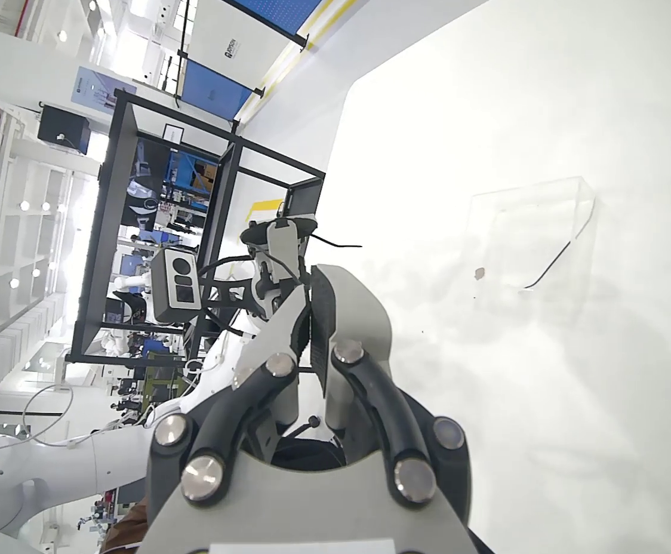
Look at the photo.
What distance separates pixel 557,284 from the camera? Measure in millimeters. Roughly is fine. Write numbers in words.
Two hundred fifty-five millimetres
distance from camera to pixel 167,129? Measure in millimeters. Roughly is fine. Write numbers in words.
Three thousand three hundred thirty-four millimetres
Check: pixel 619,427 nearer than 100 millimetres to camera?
Nope
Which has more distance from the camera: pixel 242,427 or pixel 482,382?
Pixel 482,382
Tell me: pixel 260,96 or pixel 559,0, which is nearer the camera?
Pixel 559,0
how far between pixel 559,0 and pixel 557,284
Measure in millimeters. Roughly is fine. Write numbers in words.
Three hundred eight millimetres
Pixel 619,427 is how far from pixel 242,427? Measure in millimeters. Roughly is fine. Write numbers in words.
Two hundred seventy-seven millimetres
